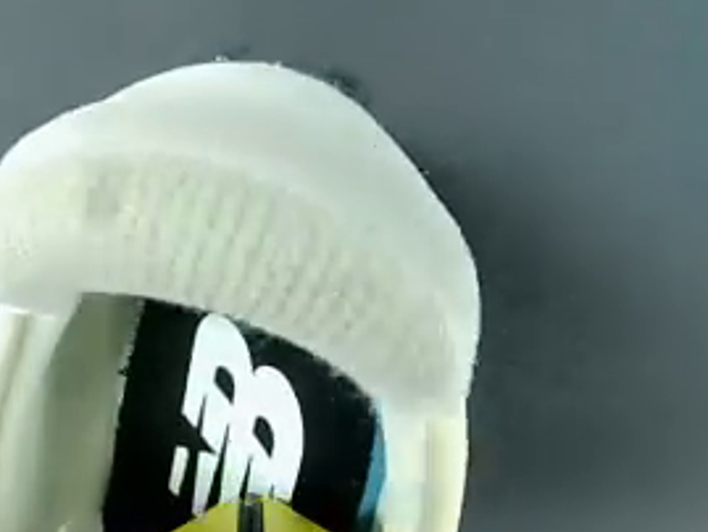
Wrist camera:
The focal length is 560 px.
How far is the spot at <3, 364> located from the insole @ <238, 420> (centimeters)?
5.4 cm
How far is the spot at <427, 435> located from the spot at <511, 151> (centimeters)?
9.7 cm
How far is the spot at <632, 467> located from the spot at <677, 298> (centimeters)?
6.0 cm
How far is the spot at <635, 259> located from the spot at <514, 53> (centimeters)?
7.5 cm
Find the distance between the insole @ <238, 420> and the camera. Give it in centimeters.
11.6 cm
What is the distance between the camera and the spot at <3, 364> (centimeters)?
7.5 cm
